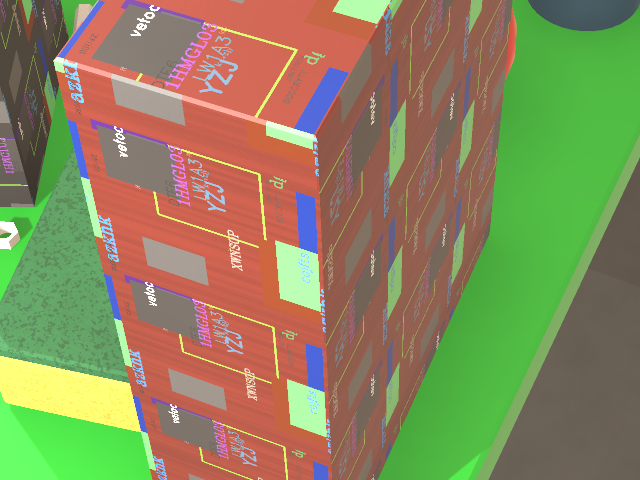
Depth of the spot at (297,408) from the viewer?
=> 42.8 cm
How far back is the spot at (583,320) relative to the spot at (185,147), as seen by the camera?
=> 105.2 cm
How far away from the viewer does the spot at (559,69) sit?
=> 63.8 cm
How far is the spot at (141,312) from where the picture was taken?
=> 42.2 cm
